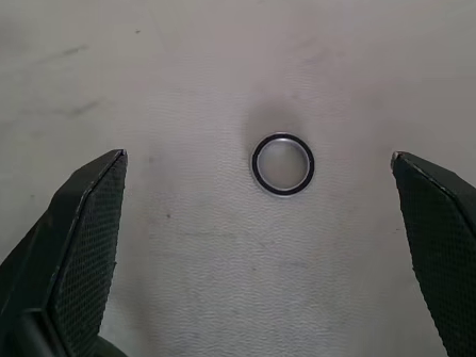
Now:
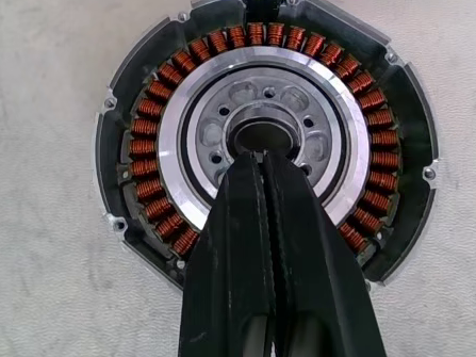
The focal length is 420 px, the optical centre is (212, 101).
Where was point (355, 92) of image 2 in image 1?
out of view
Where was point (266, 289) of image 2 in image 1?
on the gripper
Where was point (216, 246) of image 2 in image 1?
on the gripper
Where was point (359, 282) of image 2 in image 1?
on the gripper
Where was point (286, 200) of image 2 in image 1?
on the gripper
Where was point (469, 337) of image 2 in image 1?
out of view
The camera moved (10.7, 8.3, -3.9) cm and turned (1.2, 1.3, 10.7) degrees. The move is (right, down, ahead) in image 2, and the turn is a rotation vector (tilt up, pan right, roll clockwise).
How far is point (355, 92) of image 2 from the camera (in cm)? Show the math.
In image 1: out of view, so can't triangulate
Estimated depth ≈ 11.9 cm
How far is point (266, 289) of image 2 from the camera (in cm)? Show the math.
In image 1: it moves with the camera, so can't triangulate
Estimated depth ≈ 6.0 cm
